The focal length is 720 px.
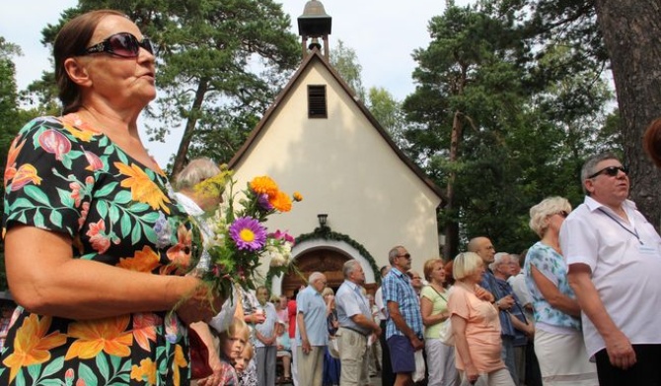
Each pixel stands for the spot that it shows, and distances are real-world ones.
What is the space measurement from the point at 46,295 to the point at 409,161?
68.3ft

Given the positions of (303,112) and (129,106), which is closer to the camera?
(129,106)

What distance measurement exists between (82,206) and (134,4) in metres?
27.7

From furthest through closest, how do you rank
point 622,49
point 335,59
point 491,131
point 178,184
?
1. point 335,59
2. point 491,131
3. point 622,49
4. point 178,184

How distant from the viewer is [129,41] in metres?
2.19

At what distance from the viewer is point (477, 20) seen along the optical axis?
17.7m

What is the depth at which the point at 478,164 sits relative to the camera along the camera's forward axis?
26219 millimetres

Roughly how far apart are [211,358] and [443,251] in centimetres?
3010

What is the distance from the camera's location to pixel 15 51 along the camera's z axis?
38.4m

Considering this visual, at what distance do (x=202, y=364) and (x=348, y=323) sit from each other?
791cm

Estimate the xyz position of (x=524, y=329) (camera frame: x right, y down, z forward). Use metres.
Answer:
(2.50, 1.76, 9.27)

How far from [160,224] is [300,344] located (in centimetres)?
1013

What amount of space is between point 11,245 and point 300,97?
21.3 m

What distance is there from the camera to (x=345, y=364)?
995 cm

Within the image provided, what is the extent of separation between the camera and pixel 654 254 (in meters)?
4.57

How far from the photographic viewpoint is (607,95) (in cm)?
3541

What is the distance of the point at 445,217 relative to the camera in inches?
1220

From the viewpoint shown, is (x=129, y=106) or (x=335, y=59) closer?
(x=129, y=106)

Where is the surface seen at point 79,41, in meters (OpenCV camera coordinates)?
(-0.76, -0.46, 2.18)

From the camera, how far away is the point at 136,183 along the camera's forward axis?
78.5 inches

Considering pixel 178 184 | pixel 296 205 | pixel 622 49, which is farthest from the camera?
pixel 296 205

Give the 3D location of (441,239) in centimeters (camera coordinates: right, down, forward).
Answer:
(470, 199, 3048)

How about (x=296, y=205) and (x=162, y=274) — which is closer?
(x=162, y=274)
